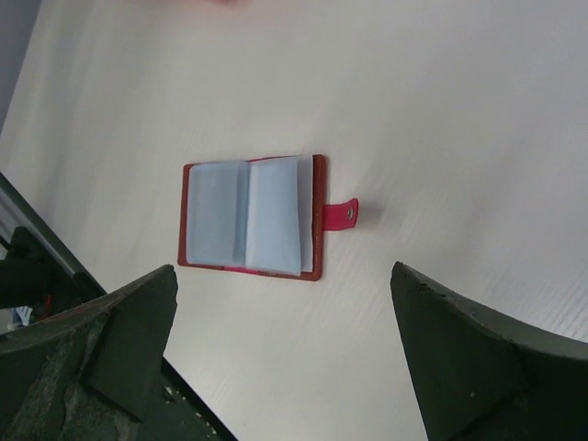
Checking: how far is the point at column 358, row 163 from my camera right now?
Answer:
~28.5 centimetres.
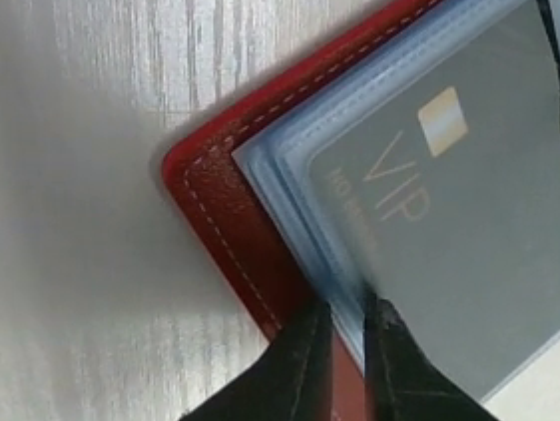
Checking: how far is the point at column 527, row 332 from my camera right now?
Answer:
~17.5 centimetres.
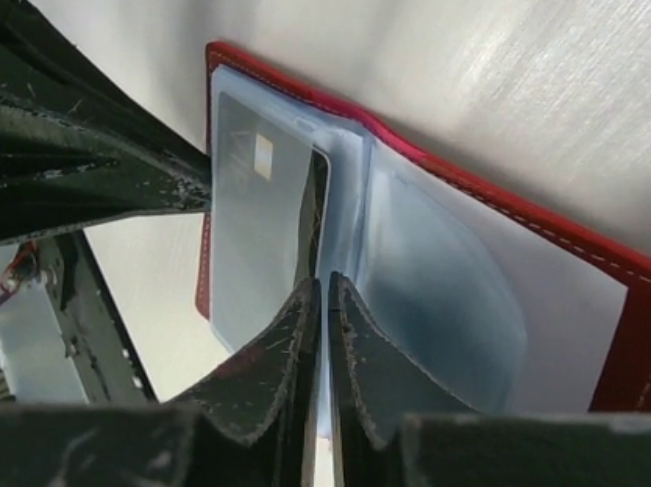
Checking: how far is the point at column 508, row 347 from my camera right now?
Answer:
~11.9 centimetres.
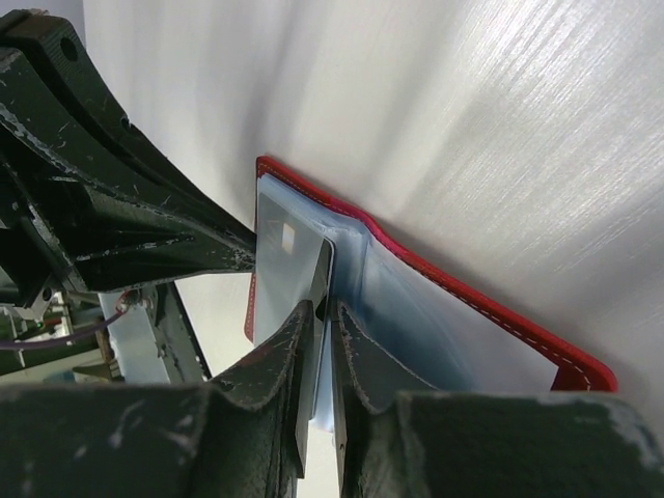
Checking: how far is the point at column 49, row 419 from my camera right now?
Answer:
~3.2 centimetres.
